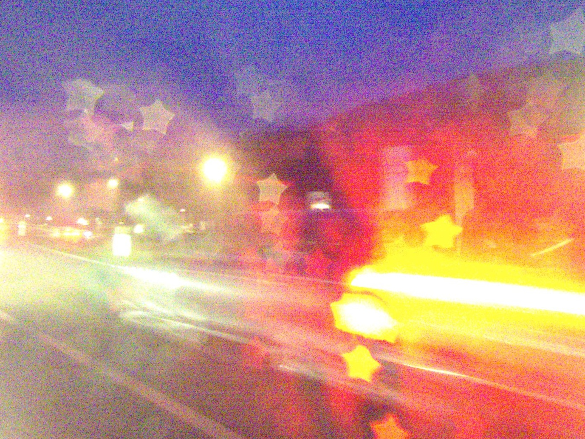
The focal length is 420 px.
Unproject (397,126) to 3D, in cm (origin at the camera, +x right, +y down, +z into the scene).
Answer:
(1065, -908, 4244)

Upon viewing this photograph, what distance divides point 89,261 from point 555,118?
247ft

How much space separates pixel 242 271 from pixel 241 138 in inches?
1720

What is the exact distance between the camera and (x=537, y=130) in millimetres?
69804

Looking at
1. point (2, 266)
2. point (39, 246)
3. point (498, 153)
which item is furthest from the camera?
point (498, 153)

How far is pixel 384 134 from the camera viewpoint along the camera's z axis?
43.5 meters

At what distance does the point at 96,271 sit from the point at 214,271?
10.7 ft

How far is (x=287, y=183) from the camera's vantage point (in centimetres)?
6381

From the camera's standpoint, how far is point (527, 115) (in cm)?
7437

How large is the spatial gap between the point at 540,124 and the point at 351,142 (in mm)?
41430

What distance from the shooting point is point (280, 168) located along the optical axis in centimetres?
4854

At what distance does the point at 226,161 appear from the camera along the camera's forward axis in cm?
5244

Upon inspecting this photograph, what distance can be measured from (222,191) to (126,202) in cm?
2837

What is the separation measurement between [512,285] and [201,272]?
2861cm

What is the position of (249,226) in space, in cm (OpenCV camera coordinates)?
(-521, 78, 5088)

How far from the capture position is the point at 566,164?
239 ft

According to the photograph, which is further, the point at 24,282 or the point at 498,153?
the point at 498,153

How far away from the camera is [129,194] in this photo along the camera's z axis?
232 feet

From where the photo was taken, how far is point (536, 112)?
2743 inches

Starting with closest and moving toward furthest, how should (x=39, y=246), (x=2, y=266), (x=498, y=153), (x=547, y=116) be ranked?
(x=2, y=266), (x=39, y=246), (x=547, y=116), (x=498, y=153)

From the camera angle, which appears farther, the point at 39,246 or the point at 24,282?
the point at 39,246

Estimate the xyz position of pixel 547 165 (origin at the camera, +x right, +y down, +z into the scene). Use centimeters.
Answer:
(4248, -872, 6996)

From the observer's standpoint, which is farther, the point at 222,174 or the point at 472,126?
the point at 472,126
